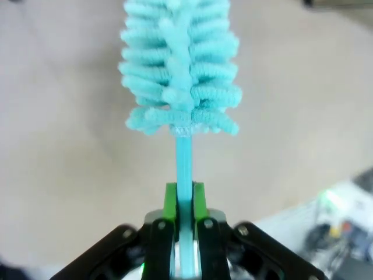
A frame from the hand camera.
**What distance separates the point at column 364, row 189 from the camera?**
~56.7 cm.

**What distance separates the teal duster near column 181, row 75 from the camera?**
~10.9 cm.

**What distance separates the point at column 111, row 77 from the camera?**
~21.3 cm.

